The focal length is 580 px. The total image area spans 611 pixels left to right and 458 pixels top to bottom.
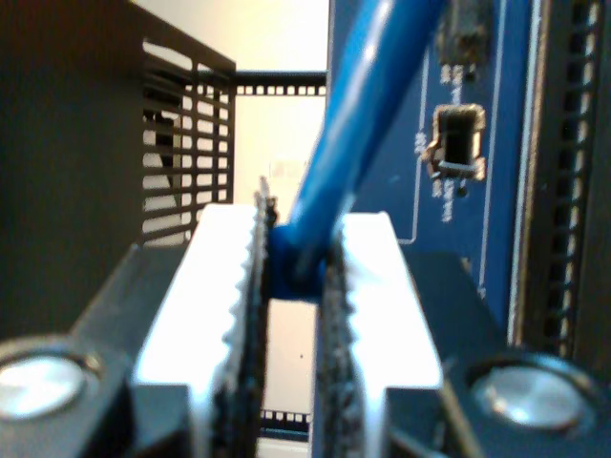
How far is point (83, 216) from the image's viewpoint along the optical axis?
33.8 centimetres

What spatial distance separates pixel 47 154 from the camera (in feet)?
0.991

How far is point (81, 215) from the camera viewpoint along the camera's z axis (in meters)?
0.336

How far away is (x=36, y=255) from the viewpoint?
0.981ft

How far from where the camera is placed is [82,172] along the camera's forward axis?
0.334 metres

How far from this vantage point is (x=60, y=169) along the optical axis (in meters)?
0.314

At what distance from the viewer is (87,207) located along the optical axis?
0.341 meters

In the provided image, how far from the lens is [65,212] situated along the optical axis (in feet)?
1.053

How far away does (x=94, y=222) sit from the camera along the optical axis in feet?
1.147
